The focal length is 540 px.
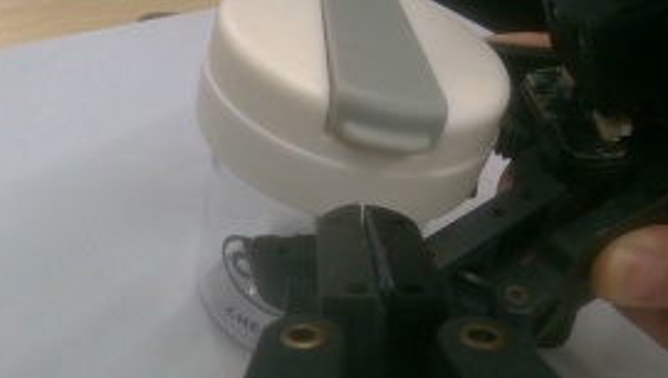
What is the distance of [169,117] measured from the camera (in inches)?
11.28

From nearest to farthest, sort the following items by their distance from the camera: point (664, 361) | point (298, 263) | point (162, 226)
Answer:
point (298, 263), point (162, 226), point (664, 361)

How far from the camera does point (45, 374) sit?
165 millimetres

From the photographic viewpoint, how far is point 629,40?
0.125 metres

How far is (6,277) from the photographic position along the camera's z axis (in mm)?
188

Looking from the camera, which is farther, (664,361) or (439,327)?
(664,361)

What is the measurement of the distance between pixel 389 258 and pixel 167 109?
0.236m

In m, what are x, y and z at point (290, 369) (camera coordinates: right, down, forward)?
(-0.005, 0.022, 0.063)

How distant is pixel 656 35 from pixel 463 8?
19.22 inches

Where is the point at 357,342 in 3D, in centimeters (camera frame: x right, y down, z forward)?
(0.3, 2.2, 7.5)

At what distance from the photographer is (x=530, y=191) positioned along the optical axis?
144 mm

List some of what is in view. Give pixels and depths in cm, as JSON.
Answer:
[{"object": "grey clip", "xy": [377, 58], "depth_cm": 12.5}, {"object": "chunky white lid", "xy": [280, 95], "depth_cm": 11.5}]

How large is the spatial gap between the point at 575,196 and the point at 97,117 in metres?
0.227

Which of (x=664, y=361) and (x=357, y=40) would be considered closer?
(x=357, y=40)

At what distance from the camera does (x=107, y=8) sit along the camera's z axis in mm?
406

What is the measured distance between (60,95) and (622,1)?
257mm

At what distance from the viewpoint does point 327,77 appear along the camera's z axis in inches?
4.65

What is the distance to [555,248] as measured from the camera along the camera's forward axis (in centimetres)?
12.5
